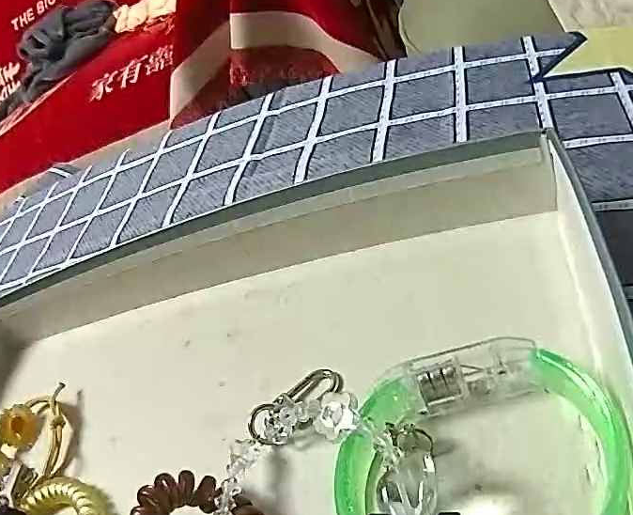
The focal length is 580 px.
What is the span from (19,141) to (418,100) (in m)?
1.069

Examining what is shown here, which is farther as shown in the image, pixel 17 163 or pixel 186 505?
pixel 17 163

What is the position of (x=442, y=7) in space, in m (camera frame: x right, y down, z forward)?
(0.118, -0.265, 0.553)

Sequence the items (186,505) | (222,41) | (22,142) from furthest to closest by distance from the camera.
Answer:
1. (22,142)
2. (222,41)
3. (186,505)

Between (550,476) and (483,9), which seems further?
(483,9)

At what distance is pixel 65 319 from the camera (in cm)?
26.4

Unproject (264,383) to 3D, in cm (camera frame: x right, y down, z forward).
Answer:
(-1.8, 4.2, 19.0)

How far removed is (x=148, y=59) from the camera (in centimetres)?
96.2

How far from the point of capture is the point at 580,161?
213 millimetres

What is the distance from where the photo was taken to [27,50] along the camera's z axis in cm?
121.2

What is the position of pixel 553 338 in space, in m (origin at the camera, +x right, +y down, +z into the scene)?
(0.070, 0.022, 0.159)

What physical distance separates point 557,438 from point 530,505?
2.0 cm

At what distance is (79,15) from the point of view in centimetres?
124.9

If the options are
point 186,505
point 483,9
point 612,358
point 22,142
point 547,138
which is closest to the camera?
point 612,358

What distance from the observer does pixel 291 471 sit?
0.528 ft

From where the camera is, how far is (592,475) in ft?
0.410

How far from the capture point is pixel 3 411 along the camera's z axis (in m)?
0.224

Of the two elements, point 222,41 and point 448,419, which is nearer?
point 448,419

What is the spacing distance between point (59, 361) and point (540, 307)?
0.698 feet

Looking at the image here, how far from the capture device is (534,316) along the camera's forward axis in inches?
6.60

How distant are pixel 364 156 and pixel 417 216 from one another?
7.3cm

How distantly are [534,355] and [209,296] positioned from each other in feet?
0.450

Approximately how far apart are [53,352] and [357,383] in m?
0.167
